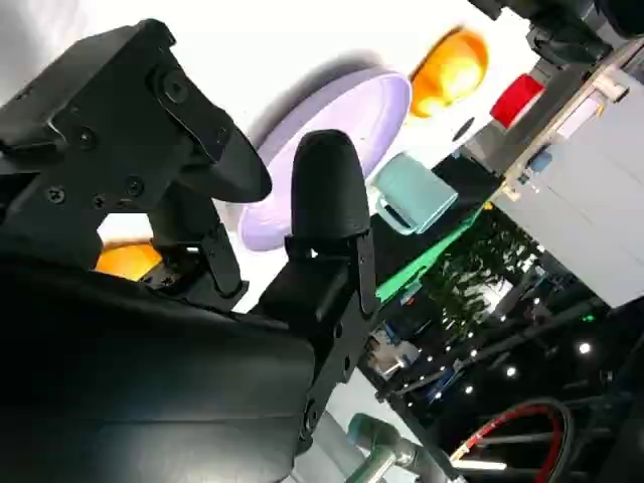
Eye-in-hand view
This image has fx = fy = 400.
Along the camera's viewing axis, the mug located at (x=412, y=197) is 0.5 m out.
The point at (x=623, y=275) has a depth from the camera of 2.3 m.
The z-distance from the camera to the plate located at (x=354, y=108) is 0.3 m.
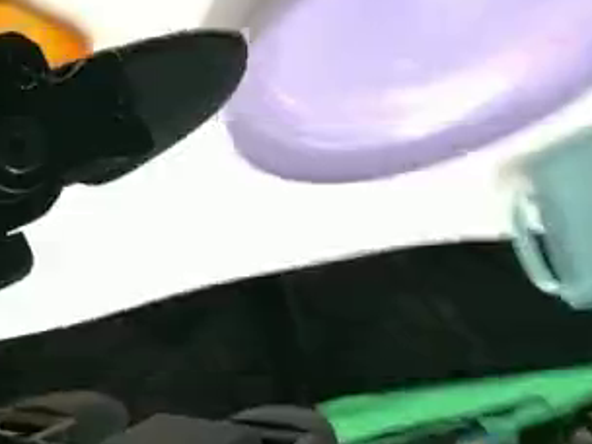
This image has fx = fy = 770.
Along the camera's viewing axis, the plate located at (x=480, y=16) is 0.3 m out.
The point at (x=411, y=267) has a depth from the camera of 1.0 m.
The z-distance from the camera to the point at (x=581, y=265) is 0.5 m.
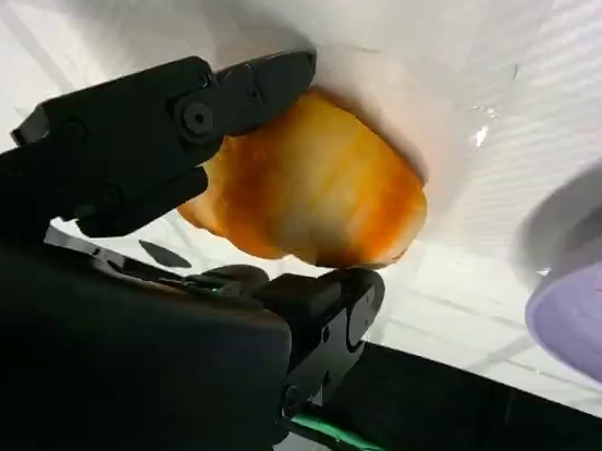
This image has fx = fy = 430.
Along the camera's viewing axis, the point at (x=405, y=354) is 0.7 m out.
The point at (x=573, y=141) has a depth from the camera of 0.1 m.
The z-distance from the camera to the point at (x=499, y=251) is 0.2 m.
